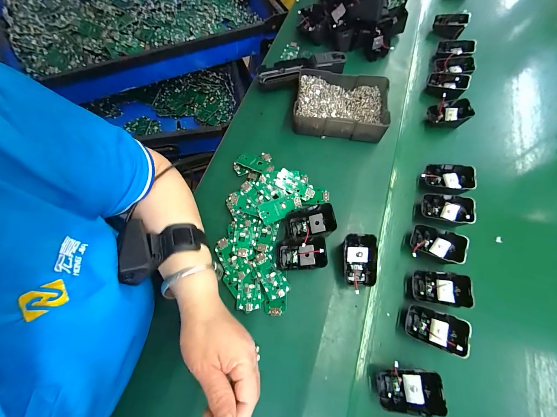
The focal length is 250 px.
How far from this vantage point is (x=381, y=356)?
1.094 ft

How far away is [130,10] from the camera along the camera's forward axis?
648 millimetres

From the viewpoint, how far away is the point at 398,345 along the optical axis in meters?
0.34

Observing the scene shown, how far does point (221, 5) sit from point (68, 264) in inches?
31.32

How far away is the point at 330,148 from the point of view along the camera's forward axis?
45.3 cm

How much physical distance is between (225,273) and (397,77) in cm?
51.0

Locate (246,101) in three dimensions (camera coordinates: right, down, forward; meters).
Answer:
(-0.063, -0.210, 0.499)

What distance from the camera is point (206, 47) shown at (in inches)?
22.57

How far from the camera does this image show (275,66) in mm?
497

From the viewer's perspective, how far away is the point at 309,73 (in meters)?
0.46

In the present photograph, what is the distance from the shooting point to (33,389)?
190mm

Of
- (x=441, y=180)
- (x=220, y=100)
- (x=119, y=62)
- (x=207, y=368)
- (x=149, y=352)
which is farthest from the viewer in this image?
(x=220, y=100)

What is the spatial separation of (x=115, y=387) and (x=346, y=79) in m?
0.56

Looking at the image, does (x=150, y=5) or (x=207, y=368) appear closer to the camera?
(x=207, y=368)

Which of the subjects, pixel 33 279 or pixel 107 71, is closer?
pixel 33 279

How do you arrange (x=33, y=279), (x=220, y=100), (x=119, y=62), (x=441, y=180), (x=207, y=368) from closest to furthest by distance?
(x=33, y=279)
(x=207, y=368)
(x=441, y=180)
(x=119, y=62)
(x=220, y=100)

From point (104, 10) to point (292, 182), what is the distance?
0.67m

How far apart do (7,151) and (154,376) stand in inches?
11.70

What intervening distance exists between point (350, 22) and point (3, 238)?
633 millimetres

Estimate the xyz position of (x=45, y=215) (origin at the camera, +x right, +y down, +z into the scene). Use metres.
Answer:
(-0.174, 0.005, 0.189)

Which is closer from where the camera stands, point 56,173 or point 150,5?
point 56,173

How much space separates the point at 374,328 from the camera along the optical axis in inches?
13.49

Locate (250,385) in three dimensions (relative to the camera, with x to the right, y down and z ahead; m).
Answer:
(-0.024, 0.150, 0.214)
